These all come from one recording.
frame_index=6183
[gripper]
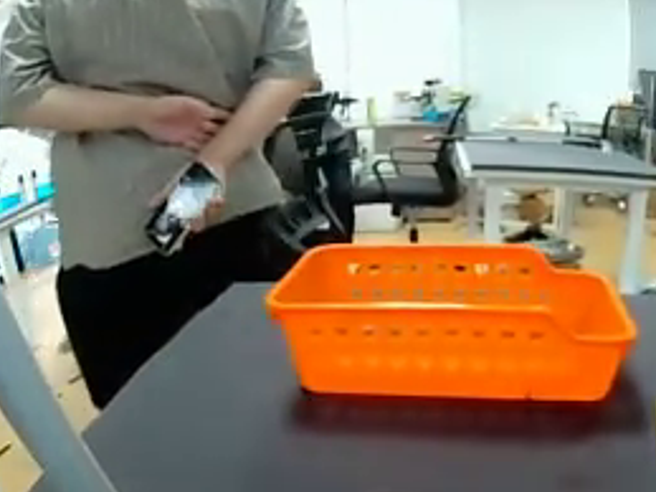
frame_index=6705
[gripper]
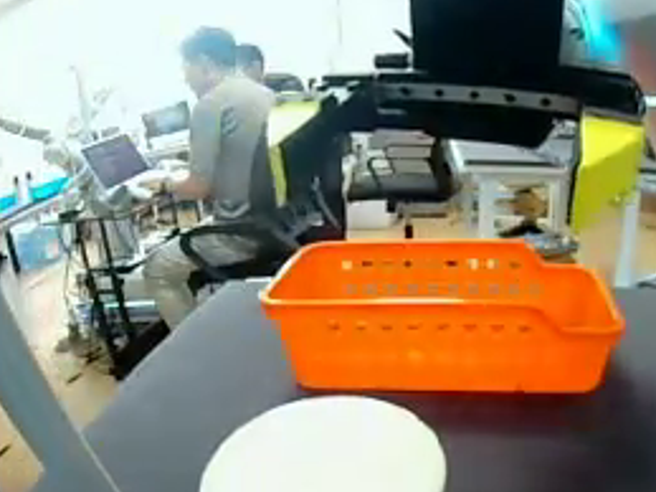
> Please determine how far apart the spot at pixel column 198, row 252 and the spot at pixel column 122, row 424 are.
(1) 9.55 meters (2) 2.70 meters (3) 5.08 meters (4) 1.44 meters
4
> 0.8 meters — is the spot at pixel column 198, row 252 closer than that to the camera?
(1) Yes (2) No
2
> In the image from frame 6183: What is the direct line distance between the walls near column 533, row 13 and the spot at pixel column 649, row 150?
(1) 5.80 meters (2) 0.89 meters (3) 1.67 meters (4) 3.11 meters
3
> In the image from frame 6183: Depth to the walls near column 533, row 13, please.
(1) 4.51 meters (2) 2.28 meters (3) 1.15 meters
1
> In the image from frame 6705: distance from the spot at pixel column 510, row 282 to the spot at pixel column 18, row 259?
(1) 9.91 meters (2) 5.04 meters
2
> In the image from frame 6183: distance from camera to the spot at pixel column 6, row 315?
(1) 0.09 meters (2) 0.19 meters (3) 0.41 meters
2
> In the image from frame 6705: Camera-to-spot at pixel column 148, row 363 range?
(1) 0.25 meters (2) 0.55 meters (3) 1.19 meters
2
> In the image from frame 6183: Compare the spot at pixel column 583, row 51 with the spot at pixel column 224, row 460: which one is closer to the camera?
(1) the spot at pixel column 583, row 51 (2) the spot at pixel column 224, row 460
2
